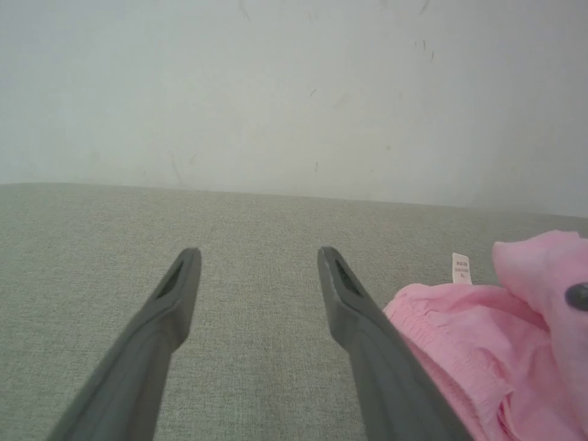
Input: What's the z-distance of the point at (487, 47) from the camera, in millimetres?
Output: 477
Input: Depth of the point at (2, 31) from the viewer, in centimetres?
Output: 39.0
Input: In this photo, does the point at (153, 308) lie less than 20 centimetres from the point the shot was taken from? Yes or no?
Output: yes
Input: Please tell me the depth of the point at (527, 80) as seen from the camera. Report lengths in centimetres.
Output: 51.4
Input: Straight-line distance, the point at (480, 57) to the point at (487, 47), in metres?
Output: 0.016
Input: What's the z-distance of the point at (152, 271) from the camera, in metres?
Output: 0.256
